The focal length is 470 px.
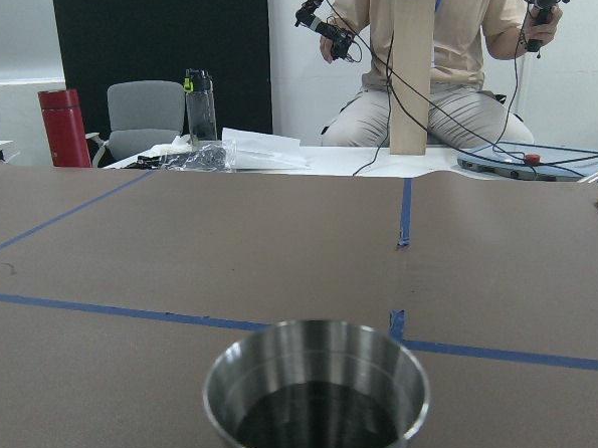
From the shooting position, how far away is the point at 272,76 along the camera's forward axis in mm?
2532

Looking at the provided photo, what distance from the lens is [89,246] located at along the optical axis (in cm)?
47.5

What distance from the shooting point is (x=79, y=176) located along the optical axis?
0.746 meters

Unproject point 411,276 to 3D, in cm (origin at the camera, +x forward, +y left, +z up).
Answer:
(39.1, -9.4, -4.4)

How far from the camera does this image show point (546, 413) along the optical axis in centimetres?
24.4

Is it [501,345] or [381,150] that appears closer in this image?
[501,345]

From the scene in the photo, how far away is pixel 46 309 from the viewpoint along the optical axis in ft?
1.175

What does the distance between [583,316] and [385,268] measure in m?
0.149

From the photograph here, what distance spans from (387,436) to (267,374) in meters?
0.034

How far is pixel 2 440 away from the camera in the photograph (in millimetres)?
237

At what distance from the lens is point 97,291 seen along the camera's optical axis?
383mm

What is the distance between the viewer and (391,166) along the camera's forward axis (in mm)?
1147

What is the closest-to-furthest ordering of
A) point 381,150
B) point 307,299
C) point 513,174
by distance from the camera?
point 307,299 → point 513,174 → point 381,150

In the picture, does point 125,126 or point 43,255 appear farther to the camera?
point 125,126

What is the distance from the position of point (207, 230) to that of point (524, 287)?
0.309m

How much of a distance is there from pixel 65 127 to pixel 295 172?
50.8cm

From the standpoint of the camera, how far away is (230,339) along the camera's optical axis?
0.315 metres

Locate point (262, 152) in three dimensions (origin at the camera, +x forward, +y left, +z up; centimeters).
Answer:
(115.3, 8.9, 17.7)

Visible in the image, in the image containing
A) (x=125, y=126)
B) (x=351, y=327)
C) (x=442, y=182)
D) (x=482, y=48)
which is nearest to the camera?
(x=351, y=327)

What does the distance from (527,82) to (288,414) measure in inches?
101.91

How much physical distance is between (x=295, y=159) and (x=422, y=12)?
0.463 m

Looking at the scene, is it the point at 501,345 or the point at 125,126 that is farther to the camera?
the point at 125,126

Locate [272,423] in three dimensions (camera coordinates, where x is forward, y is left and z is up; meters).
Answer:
(0.121, 0.007, -0.052)
